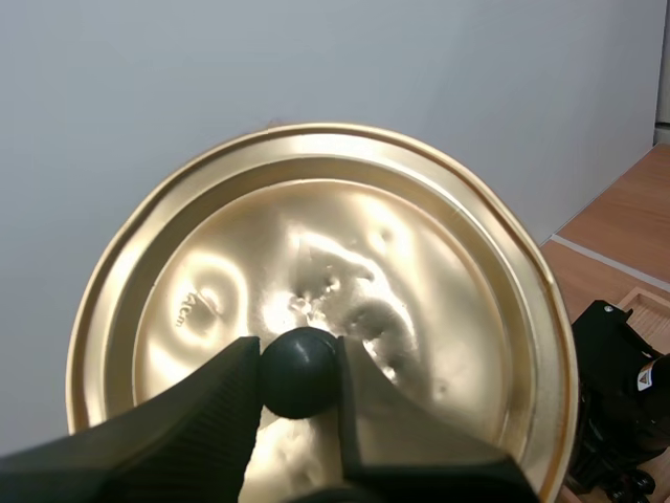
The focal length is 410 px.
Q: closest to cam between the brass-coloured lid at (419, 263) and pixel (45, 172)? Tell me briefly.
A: The brass-coloured lid at (419, 263) is the nearer one.
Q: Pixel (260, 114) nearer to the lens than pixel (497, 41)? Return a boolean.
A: true
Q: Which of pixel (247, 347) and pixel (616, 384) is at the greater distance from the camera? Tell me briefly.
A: Pixel (616, 384) is more distant.
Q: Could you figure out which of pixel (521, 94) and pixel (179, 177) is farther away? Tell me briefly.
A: That's pixel (521, 94).
